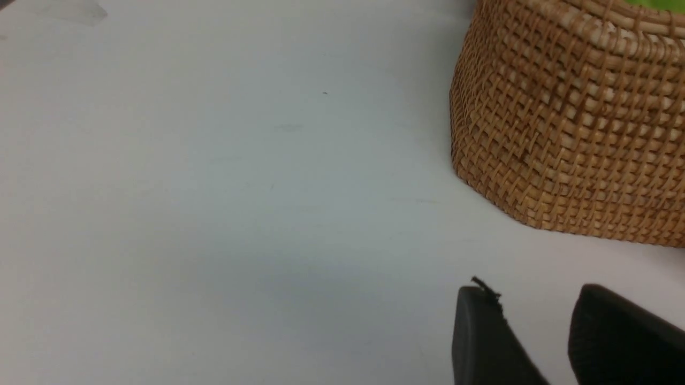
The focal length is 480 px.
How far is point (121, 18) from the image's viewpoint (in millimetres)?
399

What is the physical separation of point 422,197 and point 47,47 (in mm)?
298

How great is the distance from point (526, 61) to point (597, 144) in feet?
0.169

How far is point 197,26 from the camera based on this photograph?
40.0 cm

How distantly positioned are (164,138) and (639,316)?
0.271 meters

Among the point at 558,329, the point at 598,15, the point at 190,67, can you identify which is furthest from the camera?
the point at 190,67

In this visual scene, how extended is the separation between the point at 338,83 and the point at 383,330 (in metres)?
0.204

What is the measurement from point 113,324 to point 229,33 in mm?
267

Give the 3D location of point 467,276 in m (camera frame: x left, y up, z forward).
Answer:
(-0.063, -0.040, 0.247)

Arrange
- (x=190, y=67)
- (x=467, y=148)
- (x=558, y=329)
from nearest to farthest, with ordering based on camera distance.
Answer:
(x=558, y=329) < (x=467, y=148) < (x=190, y=67)

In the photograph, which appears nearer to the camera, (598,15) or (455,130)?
(598,15)

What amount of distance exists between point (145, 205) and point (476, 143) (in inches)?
7.32

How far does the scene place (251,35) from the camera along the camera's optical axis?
398mm

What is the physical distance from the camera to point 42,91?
1.057 feet

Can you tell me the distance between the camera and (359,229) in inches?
10.32

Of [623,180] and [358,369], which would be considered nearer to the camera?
[358,369]

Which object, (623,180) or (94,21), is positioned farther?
(94,21)

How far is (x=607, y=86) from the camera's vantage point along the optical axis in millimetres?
210

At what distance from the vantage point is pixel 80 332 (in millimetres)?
207

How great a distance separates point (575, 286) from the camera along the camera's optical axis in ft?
0.815

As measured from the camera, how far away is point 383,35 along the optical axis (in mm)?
420

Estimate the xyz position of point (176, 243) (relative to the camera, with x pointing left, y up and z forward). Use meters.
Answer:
(0.085, -0.023, 0.245)

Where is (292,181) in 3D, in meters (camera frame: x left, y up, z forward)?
(0.031, 0.010, 0.283)
